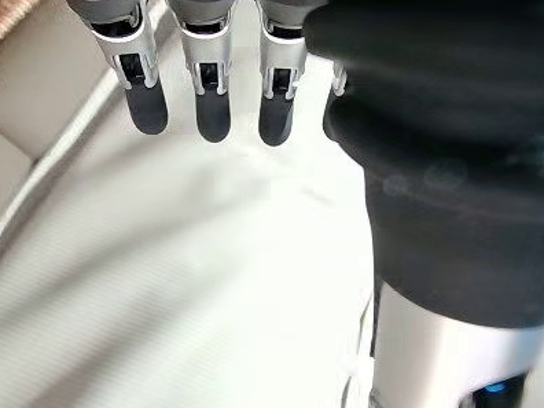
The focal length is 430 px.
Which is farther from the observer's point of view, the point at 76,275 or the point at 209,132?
the point at 76,275

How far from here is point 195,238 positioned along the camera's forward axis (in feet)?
1.118

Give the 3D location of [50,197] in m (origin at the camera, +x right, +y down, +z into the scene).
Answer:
(-0.184, -0.006, 0.344)

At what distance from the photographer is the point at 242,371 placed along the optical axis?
0.343 metres

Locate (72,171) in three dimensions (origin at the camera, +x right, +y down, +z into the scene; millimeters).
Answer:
(-171, -28, 357)

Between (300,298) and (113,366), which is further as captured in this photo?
(300,298)

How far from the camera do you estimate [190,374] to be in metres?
0.309

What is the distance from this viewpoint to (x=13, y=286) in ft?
0.984

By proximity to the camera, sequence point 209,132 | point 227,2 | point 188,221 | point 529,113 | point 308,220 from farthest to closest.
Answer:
1. point 308,220
2. point 188,221
3. point 209,132
4. point 227,2
5. point 529,113

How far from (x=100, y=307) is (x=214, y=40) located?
0.761 feet

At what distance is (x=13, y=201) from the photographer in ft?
1.120

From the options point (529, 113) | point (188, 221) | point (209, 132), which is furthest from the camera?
point (188, 221)

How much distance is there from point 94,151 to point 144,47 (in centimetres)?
26.0

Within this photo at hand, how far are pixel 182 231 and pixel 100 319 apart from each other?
90mm

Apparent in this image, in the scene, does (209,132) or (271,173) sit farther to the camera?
(271,173)

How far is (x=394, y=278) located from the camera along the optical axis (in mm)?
71

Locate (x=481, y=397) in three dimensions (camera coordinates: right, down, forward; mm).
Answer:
(36, 33, 76)

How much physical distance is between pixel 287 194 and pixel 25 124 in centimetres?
24.0

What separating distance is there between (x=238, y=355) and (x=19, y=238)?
0.198 meters

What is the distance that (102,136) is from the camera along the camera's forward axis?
0.378 metres

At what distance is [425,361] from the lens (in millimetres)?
75

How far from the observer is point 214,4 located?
113 millimetres

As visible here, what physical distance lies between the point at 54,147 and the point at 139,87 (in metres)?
0.267
